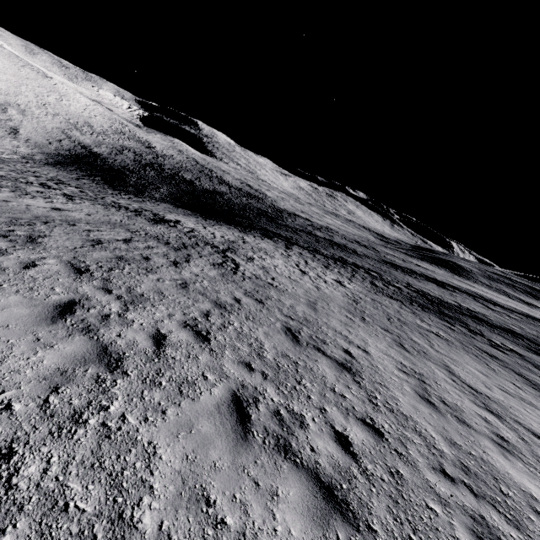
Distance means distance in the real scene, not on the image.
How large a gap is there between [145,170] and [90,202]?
193 feet

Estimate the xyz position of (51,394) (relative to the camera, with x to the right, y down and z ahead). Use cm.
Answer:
(-295, 167, 363)

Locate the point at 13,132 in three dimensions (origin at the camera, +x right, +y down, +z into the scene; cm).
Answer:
(-5477, -2951, 5775)

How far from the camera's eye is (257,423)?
4.44 metres

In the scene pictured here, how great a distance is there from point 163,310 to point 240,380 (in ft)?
9.83

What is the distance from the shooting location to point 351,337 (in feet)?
33.3

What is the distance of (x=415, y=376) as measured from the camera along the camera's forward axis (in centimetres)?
880

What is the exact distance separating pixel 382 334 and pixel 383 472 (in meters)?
8.28

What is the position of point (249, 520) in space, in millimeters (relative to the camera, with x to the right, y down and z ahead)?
(-233, 2818, 3041)

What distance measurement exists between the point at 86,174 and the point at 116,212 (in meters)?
43.2

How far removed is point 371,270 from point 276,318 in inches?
1059

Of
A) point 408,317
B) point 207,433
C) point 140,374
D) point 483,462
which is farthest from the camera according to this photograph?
point 408,317

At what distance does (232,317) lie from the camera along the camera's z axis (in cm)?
812

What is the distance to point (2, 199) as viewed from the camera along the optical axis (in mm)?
11945

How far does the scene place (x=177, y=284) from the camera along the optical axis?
913 centimetres

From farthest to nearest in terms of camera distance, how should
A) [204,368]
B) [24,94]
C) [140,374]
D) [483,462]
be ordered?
[24,94] > [483,462] > [204,368] > [140,374]

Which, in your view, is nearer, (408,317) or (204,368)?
(204,368)

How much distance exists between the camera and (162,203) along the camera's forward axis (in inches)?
1859

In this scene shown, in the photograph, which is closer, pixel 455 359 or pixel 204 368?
pixel 204 368

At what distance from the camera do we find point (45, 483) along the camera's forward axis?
8.83 feet

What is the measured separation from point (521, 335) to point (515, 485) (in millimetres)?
22347

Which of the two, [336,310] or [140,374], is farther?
[336,310]

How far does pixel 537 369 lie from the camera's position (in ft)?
49.0
